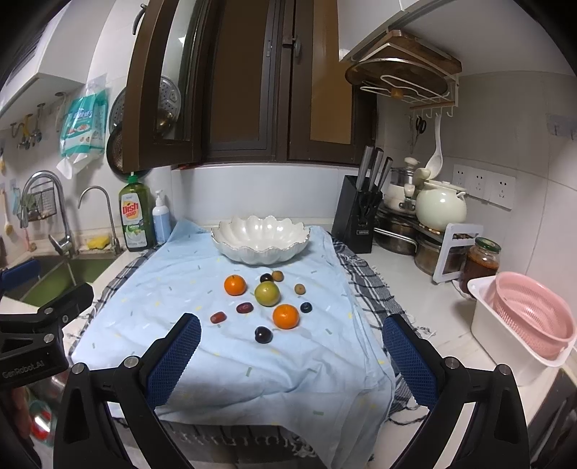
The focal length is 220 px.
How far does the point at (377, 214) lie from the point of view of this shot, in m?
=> About 0.701 m.
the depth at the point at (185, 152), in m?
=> Roughly 0.569 m from the viewpoint.
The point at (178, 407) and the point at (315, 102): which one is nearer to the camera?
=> The point at (178, 407) is nearer the lens.
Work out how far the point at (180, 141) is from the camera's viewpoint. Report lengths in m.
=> 0.533 m, roughly.
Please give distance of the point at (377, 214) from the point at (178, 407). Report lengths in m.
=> Looks like 0.730 m.
